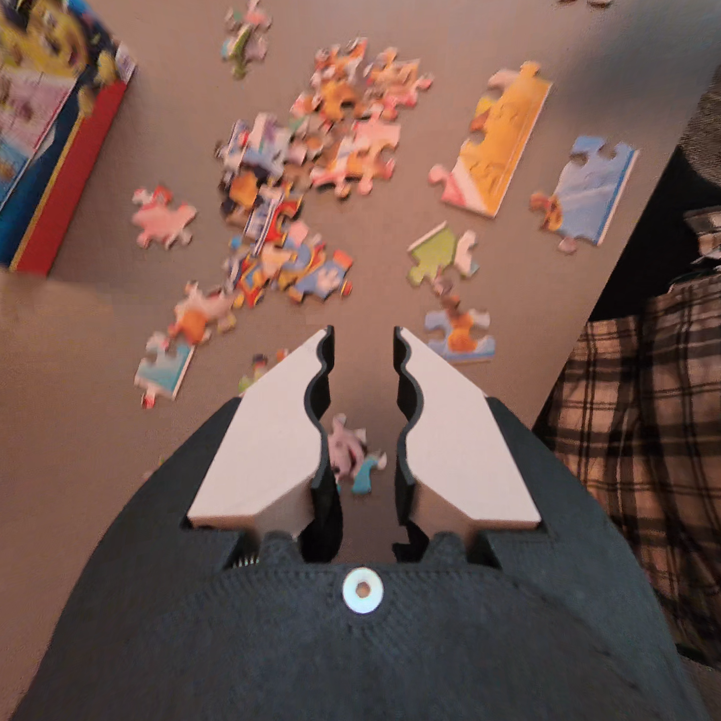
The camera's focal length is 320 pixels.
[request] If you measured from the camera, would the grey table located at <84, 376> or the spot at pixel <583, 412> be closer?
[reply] the grey table located at <84, 376>
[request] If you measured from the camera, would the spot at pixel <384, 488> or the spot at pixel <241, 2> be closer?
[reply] the spot at pixel <384, 488>
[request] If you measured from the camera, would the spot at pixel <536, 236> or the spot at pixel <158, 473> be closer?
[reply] the spot at pixel <158, 473>
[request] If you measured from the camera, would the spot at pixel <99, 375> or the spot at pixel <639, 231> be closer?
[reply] the spot at pixel <99, 375>
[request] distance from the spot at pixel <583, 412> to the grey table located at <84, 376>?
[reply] about 16.5 inches
